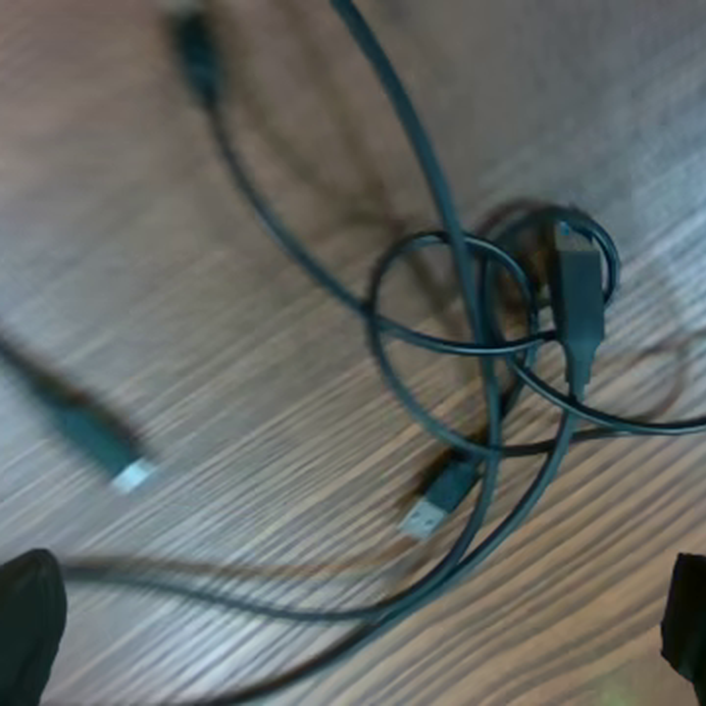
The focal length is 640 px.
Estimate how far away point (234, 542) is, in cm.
20.2
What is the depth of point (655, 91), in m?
0.177
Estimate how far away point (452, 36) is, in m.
0.164
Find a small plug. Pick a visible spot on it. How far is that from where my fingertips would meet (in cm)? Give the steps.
Where the fingertips would meet: at (372, 585), depth ~ 9.5 cm
Small plug: at (452, 483), depth ~ 20.8 cm
Forward = object depth - fingertip depth = 20.8 - 9.5 = 11.3 cm
Right of the fingertips ~ 2.6 cm
Down from the fingertips ~ 0.8 cm
Distance = sqrt(forward**2 + right**2 + down**2) = sqrt(11.3**2 + 2.6**2 + 0.8**2) = 11.6 cm
